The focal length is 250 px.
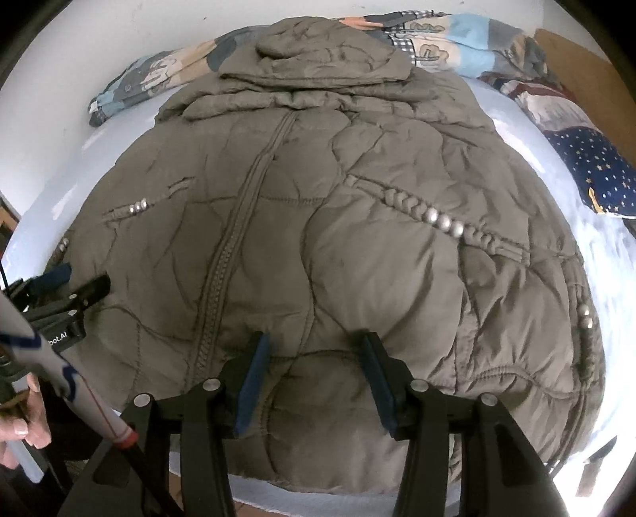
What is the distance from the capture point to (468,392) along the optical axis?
0.098 m

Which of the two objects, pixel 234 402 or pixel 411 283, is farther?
pixel 411 283

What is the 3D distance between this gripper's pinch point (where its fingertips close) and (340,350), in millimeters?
17

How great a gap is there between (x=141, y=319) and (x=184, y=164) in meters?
0.156

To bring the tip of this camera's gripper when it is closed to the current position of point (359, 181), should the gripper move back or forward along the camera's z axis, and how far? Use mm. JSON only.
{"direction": "forward", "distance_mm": 26}

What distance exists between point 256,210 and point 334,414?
0.425 ft

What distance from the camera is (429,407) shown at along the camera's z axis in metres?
0.062

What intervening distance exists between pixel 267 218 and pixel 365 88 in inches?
8.00

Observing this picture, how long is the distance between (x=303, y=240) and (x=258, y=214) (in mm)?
37

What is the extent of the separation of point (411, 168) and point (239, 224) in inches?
5.07

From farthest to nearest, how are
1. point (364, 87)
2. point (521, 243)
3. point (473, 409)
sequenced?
1. point (364, 87)
2. point (521, 243)
3. point (473, 409)

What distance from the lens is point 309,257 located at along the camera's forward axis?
0.136m

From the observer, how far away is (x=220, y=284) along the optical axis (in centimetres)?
13.6

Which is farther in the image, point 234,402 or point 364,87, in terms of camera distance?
point 364,87

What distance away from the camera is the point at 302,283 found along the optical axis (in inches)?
5.21

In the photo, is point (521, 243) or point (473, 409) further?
point (521, 243)

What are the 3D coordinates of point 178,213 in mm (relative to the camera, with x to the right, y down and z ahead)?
(-105, -48, 166)

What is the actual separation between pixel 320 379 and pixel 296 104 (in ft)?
0.875

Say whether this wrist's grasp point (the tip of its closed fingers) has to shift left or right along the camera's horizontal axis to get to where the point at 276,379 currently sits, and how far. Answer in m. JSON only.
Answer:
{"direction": "left", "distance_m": 0.020}

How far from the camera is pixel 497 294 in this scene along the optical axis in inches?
4.30

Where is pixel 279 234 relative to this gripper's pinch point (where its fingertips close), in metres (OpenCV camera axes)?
(-0.021, -0.060, 0.015)

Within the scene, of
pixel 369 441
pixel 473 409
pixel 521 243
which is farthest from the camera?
pixel 521 243

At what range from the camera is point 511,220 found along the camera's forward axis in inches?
4.91

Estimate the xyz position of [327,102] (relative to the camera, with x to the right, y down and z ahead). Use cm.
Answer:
(1.6, -19.1, 22.3)

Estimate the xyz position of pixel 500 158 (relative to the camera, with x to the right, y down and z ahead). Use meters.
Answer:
(0.175, -0.108, 0.157)

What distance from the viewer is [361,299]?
124mm

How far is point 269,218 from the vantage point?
0.150m
